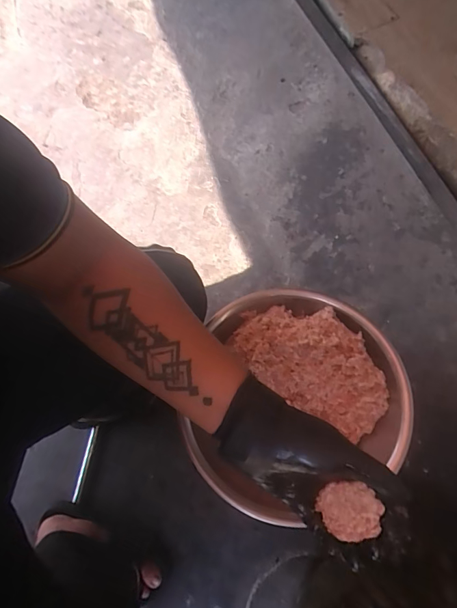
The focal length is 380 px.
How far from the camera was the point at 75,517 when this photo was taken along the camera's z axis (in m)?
0.756

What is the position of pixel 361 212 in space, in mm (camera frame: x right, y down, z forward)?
(325, -223, 935)

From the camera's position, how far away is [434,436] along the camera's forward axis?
777mm

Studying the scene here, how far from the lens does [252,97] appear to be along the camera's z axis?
43.46 inches

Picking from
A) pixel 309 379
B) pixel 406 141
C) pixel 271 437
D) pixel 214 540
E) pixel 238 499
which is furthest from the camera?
pixel 406 141

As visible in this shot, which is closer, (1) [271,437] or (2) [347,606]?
(1) [271,437]

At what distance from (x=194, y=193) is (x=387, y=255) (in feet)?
1.736

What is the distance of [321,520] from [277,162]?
35.45 inches

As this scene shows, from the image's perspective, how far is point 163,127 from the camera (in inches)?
44.78

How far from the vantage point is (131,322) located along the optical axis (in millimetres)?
349

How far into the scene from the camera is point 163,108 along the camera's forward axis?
116.3 cm

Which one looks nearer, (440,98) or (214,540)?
(214,540)

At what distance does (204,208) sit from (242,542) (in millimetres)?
797

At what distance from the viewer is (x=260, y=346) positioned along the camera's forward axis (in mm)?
528

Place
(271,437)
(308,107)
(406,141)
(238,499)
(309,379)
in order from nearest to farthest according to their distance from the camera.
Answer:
(271,437), (238,499), (309,379), (406,141), (308,107)

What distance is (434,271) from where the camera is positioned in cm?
83.6

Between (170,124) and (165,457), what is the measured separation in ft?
3.028

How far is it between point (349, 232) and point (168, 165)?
541mm

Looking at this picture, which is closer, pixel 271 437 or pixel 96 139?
pixel 271 437

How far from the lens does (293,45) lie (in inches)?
43.64

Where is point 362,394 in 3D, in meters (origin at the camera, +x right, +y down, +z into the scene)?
(0.188, 0.127, 0.535)

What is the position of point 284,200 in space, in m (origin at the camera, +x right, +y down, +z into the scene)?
(0.148, -0.272, 1.003)

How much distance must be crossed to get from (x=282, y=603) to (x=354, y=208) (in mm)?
866
